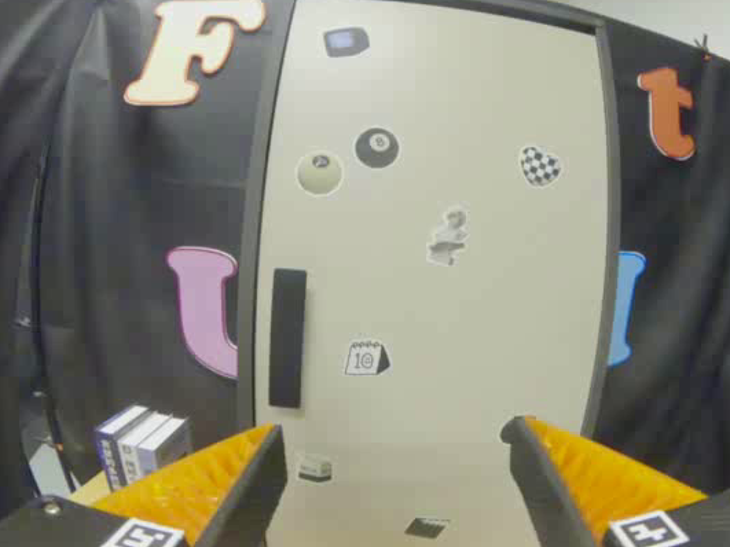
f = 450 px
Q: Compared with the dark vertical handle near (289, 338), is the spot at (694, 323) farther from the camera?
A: yes
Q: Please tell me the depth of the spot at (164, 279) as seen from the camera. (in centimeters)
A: The camera is separated from the spot at (164, 279) by 84.7 cm.
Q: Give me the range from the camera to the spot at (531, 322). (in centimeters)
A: The estimated depth of the spot at (531, 322) from the camera is 41.7 cm.
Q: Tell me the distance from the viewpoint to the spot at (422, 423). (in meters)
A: The estimated depth of the spot at (422, 423) from the camera is 0.424 m.
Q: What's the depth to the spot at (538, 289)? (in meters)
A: The estimated depth of the spot at (538, 289) from the camera is 0.415 m.
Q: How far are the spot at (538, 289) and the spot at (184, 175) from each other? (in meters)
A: From the spot at (538, 289) to the spot at (184, 175) it is 0.723 m.
